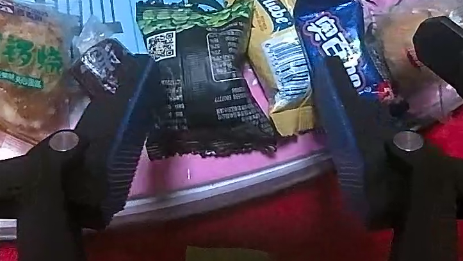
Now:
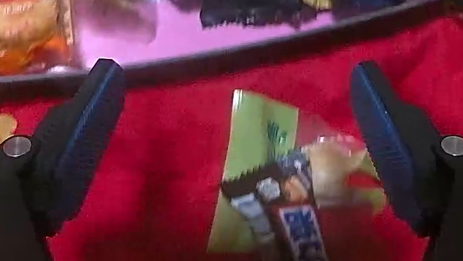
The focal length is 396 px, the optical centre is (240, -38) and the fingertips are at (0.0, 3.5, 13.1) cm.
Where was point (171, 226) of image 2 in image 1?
out of view
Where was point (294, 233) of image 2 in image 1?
out of view
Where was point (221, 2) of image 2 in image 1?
[171, 135]
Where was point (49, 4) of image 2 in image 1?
out of view
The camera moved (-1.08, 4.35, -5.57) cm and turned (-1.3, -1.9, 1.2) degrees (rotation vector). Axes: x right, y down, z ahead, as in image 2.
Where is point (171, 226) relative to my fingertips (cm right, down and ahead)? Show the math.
In image 1: out of view, so can't triangulate
Depth by eye ≈ 14.6 cm
Right of the camera ≈ -3.1 cm
Down from the camera ≈ 11.7 cm
From the fingertips = (right, down, depth) - fingertips = (-3.1, 11.7, 14.6) - (0.0, 3.5, 13.1) = (-3.1, 8.2, 1.5) cm
Is that point where the fingertips would close? no
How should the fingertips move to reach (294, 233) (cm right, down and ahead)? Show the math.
In image 1: out of view, so can't triangulate
Depth by eye ≈ 13.9 cm
Right of the camera ≈ 2.3 cm
Down from the camera ≈ 11.5 cm
From the fingertips = (right, down, depth) - fingertips = (2.3, 11.5, 13.9) - (0.0, 3.5, 13.1) = (2.3, 8.0, 0.8) cm
Is that point where the fingertips would close? no
